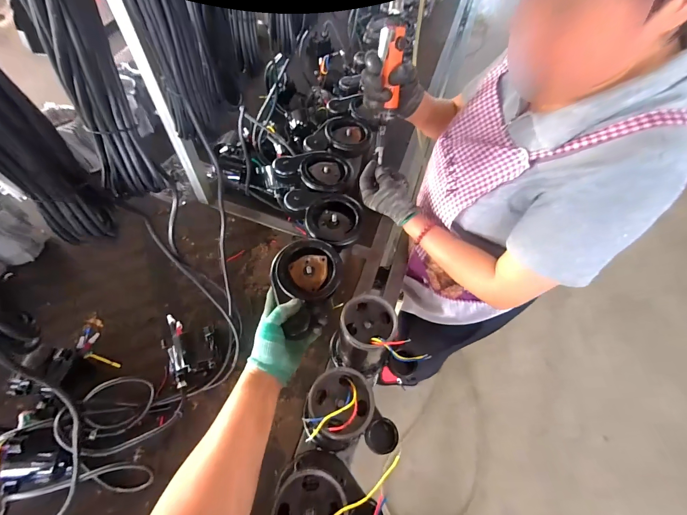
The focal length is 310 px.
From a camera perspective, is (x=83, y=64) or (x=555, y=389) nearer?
(x=83, y=64)

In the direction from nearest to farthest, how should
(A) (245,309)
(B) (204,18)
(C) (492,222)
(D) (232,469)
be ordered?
(D) (232,469)
(B) (204,18)
(C) (492,222)
(A) (245,309)

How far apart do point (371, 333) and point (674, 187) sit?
411 millimetres

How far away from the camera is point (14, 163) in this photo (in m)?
0.255

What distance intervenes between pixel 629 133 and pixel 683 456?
160.0cm

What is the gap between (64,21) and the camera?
0.250 m

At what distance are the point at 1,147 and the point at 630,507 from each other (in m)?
2.010

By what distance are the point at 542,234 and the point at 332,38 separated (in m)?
1.177

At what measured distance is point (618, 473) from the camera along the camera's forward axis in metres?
1.259

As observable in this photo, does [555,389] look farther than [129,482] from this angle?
Yes

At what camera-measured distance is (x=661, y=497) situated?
1.191 meters

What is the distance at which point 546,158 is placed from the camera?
41.7cm

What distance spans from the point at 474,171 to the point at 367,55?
25.3 cm

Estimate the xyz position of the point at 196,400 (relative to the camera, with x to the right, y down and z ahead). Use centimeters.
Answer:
(-27.1, 26.5, 57.1)

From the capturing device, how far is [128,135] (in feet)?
1.099

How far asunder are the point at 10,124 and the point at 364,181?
0.465m

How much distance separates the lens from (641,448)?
4.116 ft

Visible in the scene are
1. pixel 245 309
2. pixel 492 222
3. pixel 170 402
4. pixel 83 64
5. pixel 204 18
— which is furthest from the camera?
pixel 245 309

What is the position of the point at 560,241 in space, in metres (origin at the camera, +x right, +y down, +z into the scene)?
(0.293, -0.021, 0.418)

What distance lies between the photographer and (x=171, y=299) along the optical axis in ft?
2.228

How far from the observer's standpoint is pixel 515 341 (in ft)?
5.093

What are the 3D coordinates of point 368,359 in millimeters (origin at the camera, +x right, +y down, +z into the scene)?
(47, 196, 592)

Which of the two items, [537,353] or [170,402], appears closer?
[170,402]
